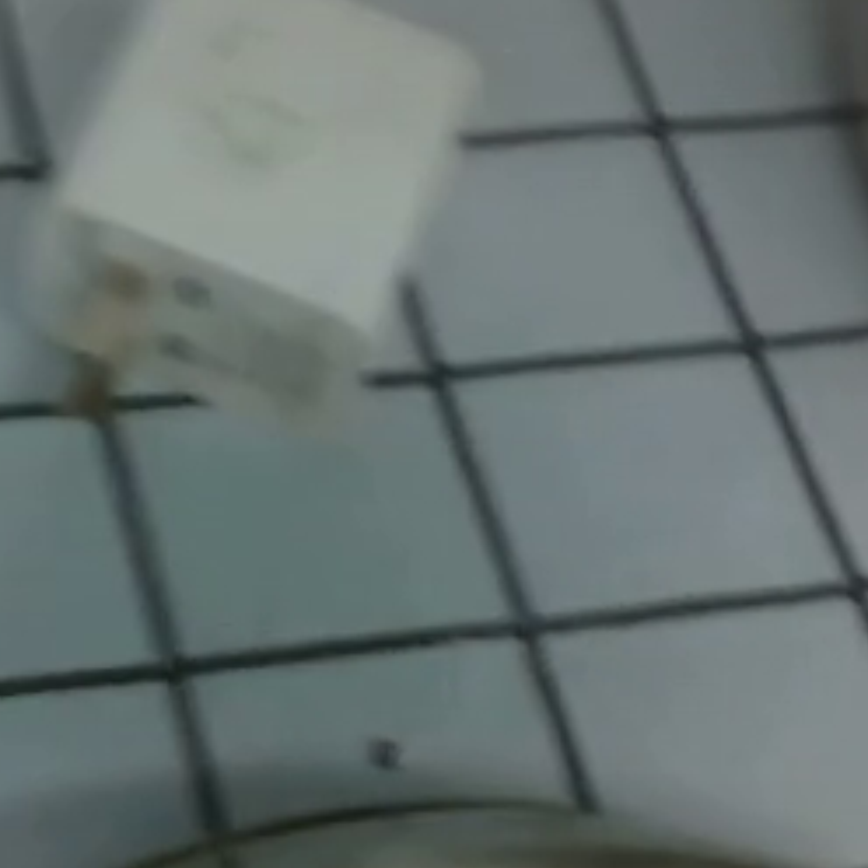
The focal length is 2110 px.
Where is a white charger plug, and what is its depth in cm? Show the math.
Pixel: (250, 180)
Edge pixels: (85, 128), (401, 261)
Apparent size = √((401 − 85)² + (261 − 128)²) = 343 px
Real size ≈ 4.7 cm
Distance = focal length × real size ÷ apparent size = 2110 × 4.7 ÷ 343 = 28.9 cm
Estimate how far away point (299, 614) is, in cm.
28.8
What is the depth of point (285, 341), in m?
0.29
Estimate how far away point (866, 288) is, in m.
0.34
